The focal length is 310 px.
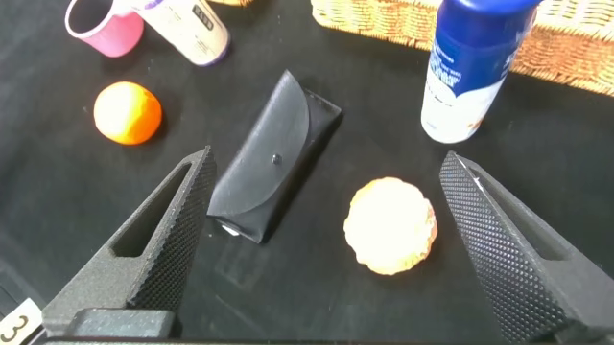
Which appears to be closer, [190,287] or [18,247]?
[190,287]

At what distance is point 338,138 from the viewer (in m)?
0.32

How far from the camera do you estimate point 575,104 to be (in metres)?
0.26

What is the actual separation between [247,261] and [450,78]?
0.800 ft

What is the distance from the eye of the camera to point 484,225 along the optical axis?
9.5cm

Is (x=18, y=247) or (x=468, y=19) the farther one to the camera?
(x=18, y=247)

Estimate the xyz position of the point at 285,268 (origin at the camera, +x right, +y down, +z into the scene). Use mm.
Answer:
(-18, 91, 303)

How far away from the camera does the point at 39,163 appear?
0.45m

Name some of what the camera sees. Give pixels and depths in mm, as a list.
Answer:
- pouch [273, 157]: 306 mm

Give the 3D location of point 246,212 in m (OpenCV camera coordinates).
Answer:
(-0.057, 0.036, 0.307)

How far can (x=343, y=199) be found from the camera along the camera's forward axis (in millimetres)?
303

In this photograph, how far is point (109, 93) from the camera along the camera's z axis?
0.37 m

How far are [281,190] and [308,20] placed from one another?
0.686 ft

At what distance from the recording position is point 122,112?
359 millimetres

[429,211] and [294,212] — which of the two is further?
[294,212]

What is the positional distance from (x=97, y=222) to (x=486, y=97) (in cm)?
44.3

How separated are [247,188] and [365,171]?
0.12 m

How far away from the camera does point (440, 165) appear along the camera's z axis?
0.28 meters
